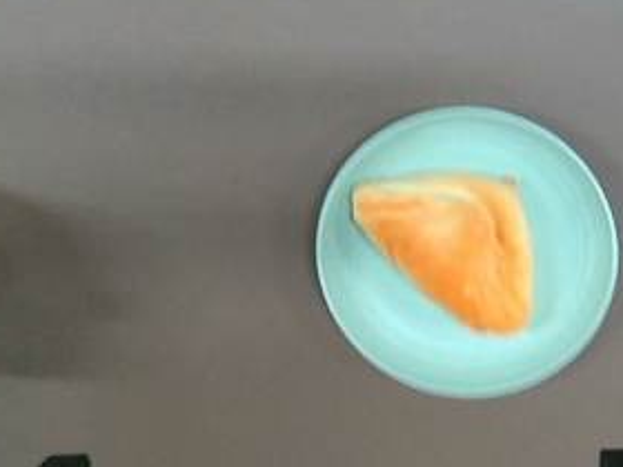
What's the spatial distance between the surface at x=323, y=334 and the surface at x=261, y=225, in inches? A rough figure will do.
4 inches
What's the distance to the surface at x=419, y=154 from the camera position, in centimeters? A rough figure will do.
57 centimeters
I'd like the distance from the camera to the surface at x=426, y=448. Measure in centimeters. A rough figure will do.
64 centimeters
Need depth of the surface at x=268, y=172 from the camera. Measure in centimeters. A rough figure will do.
60 centimeters
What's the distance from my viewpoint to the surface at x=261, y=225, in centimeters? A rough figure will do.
61 centimeters
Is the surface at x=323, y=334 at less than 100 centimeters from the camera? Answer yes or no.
yes
